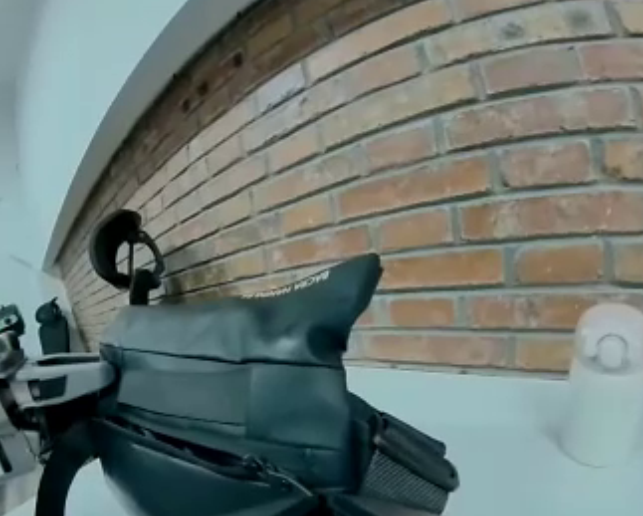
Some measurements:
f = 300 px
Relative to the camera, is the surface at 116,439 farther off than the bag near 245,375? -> yes
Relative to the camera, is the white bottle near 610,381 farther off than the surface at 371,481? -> yes
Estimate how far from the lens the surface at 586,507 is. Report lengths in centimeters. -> Close to 12.7 centimeters.
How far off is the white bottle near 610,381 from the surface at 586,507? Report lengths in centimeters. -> approx 10.2 centimeters
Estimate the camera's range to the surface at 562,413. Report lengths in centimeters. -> 24.6 centimeters, roughly.
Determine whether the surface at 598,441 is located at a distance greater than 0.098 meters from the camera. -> yes
